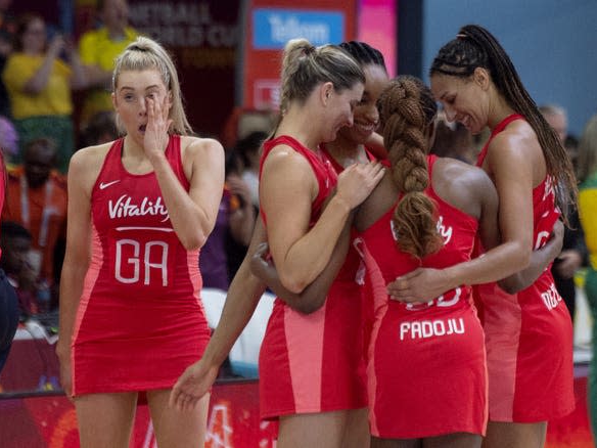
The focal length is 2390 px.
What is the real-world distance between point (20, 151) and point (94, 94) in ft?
4.92

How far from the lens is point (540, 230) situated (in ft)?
25.4

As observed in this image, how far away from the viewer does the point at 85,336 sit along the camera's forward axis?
7855 millimetres

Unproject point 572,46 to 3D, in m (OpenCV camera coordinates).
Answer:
(2.73, -1.76, 23.80)

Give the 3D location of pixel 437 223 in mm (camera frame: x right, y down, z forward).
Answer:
(378, -1, 6526)

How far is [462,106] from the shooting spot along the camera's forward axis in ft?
25.0

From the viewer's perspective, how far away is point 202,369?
23.8ft

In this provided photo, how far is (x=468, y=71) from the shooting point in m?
7.58

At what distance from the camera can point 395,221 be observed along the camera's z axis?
6.50 meters

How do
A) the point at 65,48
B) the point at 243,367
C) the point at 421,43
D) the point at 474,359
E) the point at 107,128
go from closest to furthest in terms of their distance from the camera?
the point at 474,359
the point at 243,367
the point at 107,128
the point at 65,48
the point at 421,43

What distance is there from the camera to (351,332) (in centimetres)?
687

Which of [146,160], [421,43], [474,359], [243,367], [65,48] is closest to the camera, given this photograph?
[474,359]

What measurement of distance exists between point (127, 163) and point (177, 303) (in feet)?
1.63

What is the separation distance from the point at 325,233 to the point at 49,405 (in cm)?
375

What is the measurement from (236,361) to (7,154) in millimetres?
4813

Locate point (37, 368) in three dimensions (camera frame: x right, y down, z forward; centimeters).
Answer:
(-120, 67, 1104)

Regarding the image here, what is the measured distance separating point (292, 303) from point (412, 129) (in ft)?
1.96

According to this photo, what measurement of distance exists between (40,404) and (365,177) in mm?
3714

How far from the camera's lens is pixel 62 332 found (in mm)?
8144

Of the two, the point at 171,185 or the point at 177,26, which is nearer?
the point at 171,185

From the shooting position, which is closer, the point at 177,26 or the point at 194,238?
the point at 194,238

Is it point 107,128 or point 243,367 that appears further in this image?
point 107,128

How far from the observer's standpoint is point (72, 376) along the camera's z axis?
7.97 m
